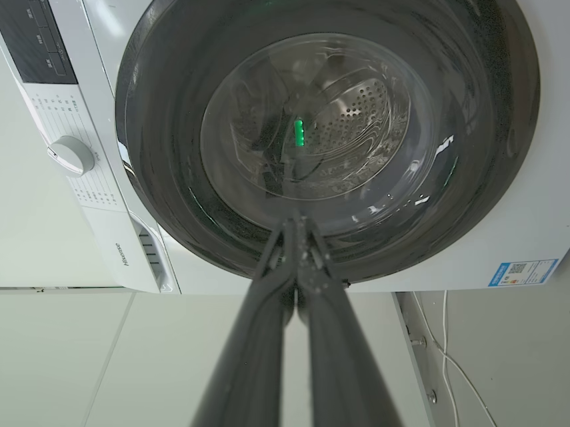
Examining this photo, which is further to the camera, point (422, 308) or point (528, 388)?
point (422, 308)

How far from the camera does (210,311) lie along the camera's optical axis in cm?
140.7

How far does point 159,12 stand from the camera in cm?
29.0

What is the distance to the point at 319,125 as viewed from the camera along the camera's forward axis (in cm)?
45.1

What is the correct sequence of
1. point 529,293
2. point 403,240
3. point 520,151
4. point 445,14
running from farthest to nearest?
point 529,293 > point 403,240 > point 520,151 > point 445,14

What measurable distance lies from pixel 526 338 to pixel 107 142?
925mm

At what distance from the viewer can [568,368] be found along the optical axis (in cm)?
60.6

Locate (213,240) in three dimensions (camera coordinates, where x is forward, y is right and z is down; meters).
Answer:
(0.495, -0.108, 0.039)

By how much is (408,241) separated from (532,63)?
0.889 feet

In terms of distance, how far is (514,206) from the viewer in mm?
499

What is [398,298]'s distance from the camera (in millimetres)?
1554

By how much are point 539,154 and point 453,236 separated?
0.543ft

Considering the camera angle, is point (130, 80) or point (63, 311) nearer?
point (130, 80)

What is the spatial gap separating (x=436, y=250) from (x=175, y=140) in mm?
405

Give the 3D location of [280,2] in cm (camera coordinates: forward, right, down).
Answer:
(29.7, -0.5, -19.5)

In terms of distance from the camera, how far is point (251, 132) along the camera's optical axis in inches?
17.36

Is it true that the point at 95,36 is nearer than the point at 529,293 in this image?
Yes

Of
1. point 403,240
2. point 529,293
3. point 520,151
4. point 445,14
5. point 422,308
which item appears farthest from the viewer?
point 422,308

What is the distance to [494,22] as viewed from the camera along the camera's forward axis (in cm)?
30.1

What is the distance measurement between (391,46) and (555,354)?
707mm

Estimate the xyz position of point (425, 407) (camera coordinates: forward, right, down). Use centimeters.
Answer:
(119.2, 51.6, 71.7)

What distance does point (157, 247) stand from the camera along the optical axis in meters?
0.544

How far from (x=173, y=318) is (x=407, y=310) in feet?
3.369
